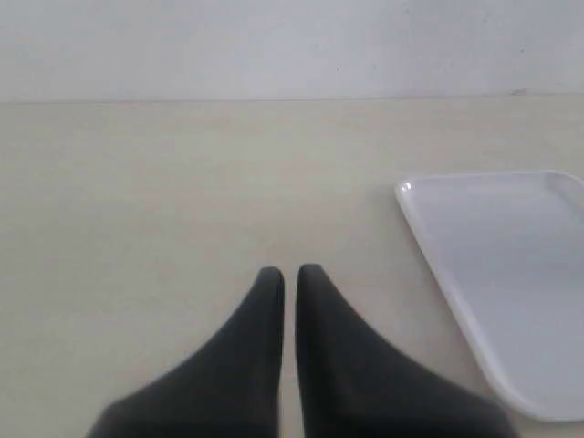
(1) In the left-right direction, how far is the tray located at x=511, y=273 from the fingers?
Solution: right 7.0 inches
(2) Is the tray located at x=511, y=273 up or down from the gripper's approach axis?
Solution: down
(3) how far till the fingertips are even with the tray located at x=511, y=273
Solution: 8.8 inches
